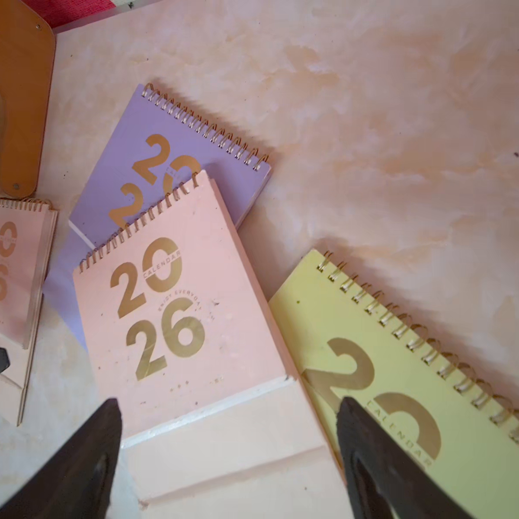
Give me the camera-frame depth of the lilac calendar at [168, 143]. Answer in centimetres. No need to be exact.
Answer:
24
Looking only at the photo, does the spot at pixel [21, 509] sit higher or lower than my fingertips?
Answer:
lower
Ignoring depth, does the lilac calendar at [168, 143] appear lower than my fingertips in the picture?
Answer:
no
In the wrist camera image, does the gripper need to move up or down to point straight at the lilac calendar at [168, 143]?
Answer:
up
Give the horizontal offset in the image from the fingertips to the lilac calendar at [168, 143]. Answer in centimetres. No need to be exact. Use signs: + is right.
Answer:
-5
